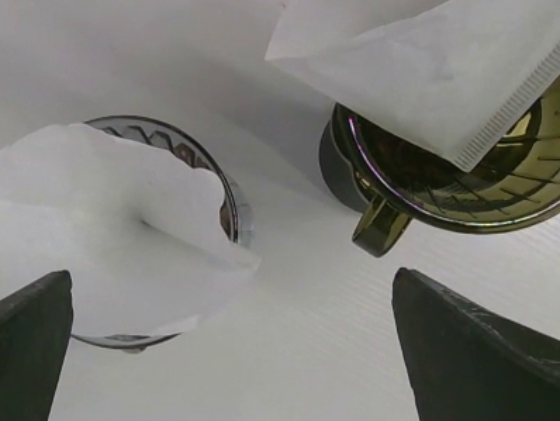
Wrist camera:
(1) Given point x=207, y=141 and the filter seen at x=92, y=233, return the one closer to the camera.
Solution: filter seen at x=92, y=233
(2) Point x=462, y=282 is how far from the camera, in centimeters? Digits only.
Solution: 41.6
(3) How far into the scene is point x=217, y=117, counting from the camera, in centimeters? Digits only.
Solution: 41.8
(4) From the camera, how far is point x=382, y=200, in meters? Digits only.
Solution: 0.224
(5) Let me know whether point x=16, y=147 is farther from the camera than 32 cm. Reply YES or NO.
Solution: NO.
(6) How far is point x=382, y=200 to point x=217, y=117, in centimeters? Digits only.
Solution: 22.3
